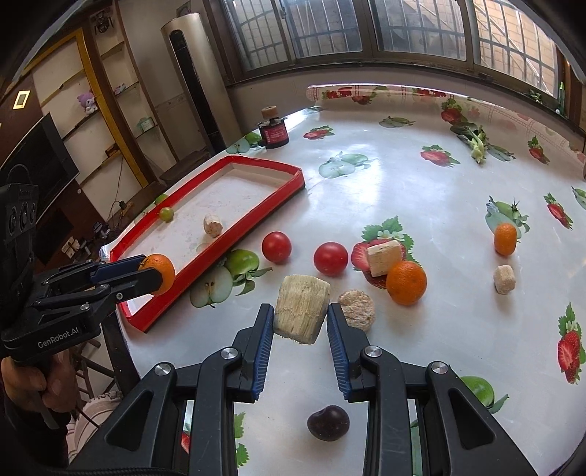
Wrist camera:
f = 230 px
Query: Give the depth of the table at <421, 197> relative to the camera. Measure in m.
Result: It's about 0.260 m away.
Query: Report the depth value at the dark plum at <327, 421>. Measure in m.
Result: 0.116 m from the camera.
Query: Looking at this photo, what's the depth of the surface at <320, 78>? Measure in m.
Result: 1.212 m from the camera.
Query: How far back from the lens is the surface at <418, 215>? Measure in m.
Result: Its depth is about 0.242 m.
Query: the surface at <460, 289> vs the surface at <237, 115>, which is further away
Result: The surface at <237, 115> is farther.
